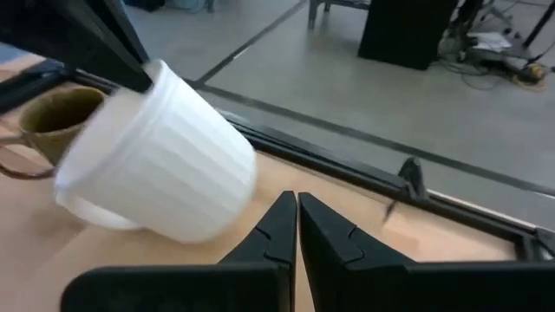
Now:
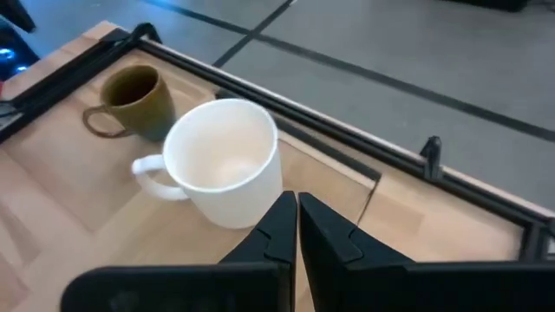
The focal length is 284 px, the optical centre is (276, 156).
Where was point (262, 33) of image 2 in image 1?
[206, 83]
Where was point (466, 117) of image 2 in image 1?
[402, 156]
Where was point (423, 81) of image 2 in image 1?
[362, 126]
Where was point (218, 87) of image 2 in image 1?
hidden
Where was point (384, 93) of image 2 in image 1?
[329, 137]
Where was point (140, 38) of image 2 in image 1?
[76, 70]
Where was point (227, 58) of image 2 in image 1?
hidden
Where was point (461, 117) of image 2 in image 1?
[399, 156]
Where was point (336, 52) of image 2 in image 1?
[279, 101]
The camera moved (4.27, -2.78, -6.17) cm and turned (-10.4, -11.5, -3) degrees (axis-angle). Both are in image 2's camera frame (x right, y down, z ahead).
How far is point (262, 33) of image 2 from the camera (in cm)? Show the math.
In image 1: (206, 83)
Lens distortion: small
Corrected for the turn = (206, 83) rotated by (10.4, 11.5, 3) degrees = (267, 25)
Parallax in y = 25 − 33 = -8 px, too small to triangulate
Depth by eye ≈ 224.1 cm
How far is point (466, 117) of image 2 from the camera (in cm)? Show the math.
In image 1: (402, 156)
Lens distortion: small
Corrected for the turn = (402, 156) rotated by (10.4, 11.5, 3) degrees = (482, 110)
Parallax in x = 482 − 466 = 16 px
Pixels from centre = 482 − 276 = 206 px
Depth = (focal length × move right − pixels from centre × move ahead) ÷ parallax = (284 × 4.27 − 206 × (-6.17)) ÷ 16 = (1212.68 − (-1271.02)) ÷ 16 = 2483.7 ÷ 16 = 155.2 cm
